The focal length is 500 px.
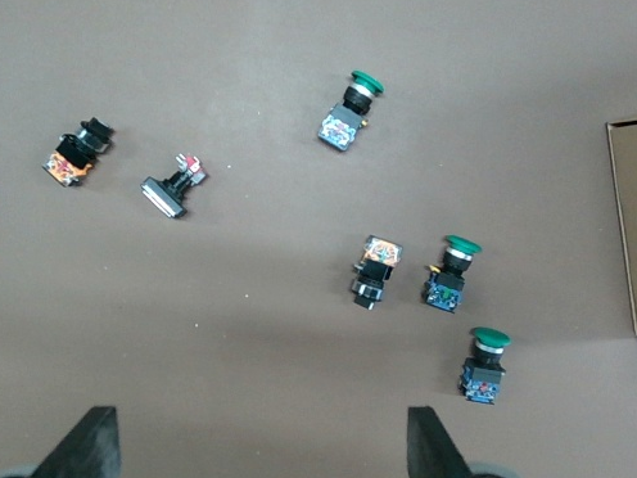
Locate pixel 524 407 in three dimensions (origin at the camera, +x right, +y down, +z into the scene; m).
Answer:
(0.236, 0.194, 0.577)

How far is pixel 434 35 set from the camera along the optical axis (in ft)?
1.73

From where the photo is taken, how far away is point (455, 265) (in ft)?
1.76

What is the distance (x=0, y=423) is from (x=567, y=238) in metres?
0.68

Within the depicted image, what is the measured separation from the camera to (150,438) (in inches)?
22.43

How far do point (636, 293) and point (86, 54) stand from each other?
0.65 meters

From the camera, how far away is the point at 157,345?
0.56 metres

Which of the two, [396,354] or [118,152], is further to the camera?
[396,354]

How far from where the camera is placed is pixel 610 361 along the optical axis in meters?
0.57

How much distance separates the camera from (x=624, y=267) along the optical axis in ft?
1.84

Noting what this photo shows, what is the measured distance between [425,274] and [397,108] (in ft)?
0.60

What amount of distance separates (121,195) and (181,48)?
0.17m

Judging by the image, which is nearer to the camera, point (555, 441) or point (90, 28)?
point (90, 28)

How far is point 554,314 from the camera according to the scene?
22.26 inches

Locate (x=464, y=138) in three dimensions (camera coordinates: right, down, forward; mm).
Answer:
(155, -108, 540)

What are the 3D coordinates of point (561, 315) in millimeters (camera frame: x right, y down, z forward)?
(271, 86, 566)

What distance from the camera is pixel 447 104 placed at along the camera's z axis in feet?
1.76

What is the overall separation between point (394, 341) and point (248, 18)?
38.4 centimetres

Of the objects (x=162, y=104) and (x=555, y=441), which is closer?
(x=162, y=104)

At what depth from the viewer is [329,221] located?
1.792 ft

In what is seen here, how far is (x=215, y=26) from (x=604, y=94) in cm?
41.8
